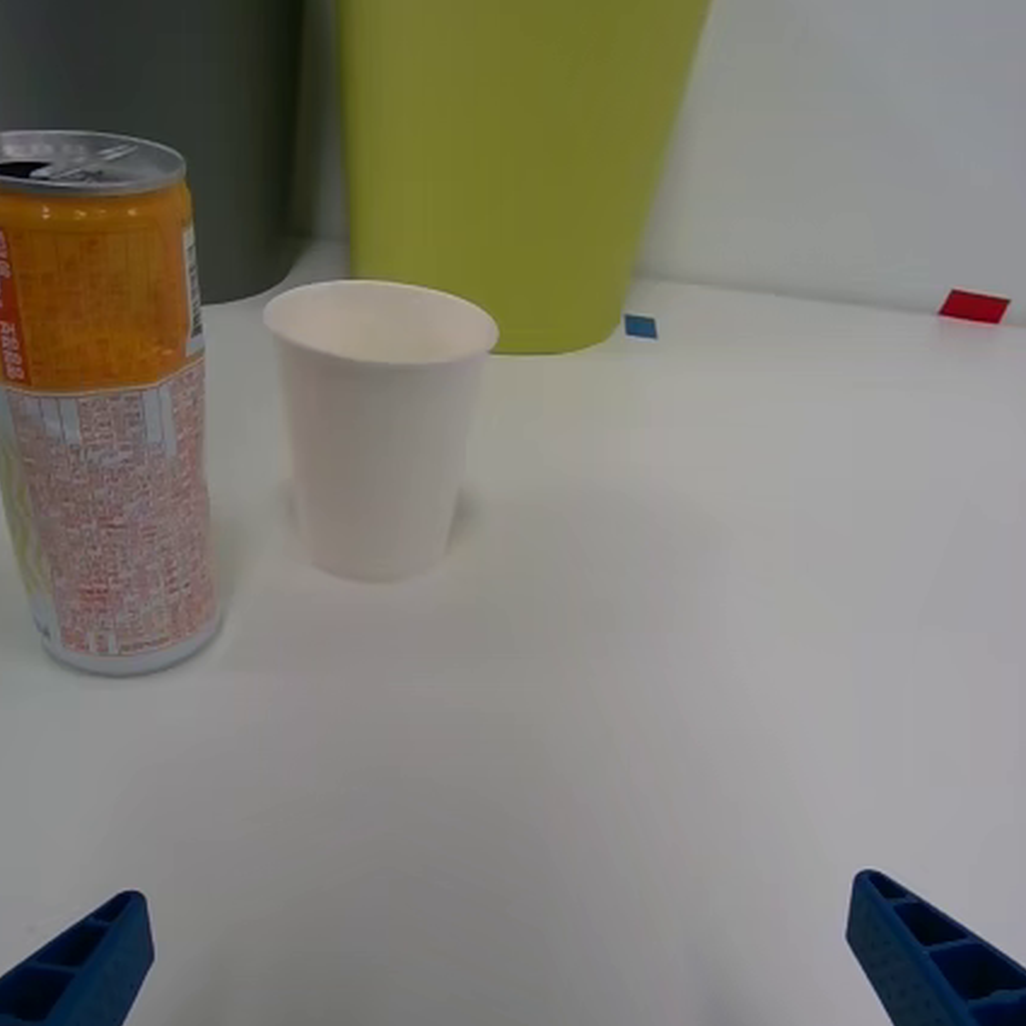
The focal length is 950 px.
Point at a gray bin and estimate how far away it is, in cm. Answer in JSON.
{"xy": [191, 8], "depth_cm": 42.4}
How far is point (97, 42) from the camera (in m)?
0.420
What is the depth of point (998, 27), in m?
0.555
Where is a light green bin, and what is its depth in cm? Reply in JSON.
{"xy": [515, 88], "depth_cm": 42.3}
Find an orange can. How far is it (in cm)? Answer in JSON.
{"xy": [80, 286], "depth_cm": 20.4}
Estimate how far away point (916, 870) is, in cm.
24.8
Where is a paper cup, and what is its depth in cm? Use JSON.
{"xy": [377, 404], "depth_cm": 27.3}
